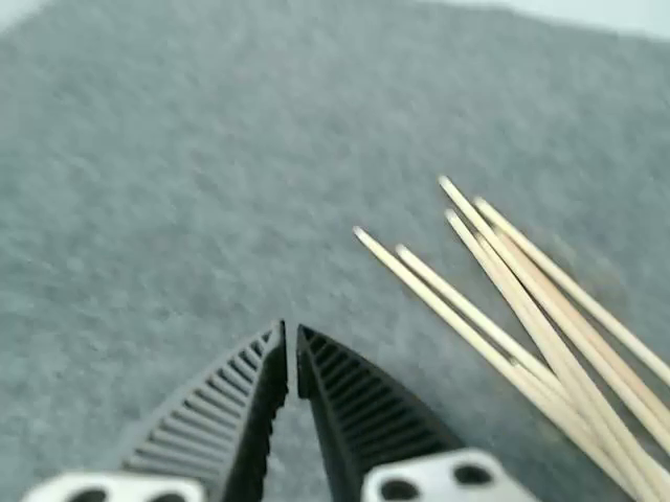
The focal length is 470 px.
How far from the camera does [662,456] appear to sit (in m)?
0.163

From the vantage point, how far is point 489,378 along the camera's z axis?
0.601 ft

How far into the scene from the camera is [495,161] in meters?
0.239

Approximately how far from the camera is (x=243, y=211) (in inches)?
8.74

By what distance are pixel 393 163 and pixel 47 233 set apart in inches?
6.50

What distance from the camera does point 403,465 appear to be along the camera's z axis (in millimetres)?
74

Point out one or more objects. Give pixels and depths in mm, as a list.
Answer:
- loose chopsticks [522,314]: 187 mm

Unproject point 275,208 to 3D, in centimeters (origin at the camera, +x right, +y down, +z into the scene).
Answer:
(-2.4, -1.8, 22.3)

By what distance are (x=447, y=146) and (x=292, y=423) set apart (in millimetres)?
156

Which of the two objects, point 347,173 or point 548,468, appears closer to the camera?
point 548,468

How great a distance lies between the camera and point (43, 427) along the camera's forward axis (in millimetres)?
174

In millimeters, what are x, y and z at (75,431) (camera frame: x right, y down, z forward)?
(-91, 67, 173)

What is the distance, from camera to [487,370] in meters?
0.185

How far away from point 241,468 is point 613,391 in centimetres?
15.1

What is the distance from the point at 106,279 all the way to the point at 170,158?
7.0 centimetres

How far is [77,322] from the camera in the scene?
0.638ft
